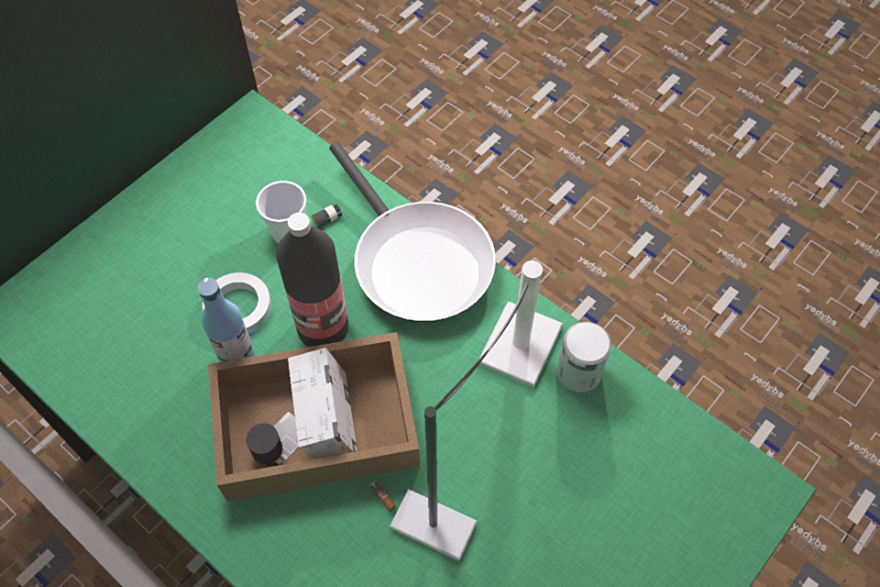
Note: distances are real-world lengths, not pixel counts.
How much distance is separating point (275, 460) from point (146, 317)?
354 millimetres

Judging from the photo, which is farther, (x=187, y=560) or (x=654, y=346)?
(x=654, y=346)

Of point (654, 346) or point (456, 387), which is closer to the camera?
point (456, 387)

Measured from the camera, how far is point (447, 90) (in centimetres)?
275.8

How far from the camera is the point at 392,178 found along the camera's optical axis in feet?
8.509

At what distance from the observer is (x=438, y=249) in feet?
5.431

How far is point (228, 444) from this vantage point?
4.766 feet

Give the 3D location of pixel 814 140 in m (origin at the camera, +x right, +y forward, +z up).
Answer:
(1.065, 2.659, 0.434)

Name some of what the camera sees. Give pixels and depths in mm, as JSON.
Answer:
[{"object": "can", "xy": [583, 357], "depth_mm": 1429}, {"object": "cup", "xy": [280, 206], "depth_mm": 1662}]

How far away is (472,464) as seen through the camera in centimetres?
145.8

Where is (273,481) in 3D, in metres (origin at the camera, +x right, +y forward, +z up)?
(-0.248, 1.392, -0.279)

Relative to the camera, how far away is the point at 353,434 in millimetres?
1456

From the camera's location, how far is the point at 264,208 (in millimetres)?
1629

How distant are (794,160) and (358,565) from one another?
183.9 cm

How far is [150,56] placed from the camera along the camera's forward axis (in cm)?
158.5

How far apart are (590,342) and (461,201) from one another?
1.172 metres

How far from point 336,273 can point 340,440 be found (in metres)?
0.250

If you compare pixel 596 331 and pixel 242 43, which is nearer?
pixel 596 331
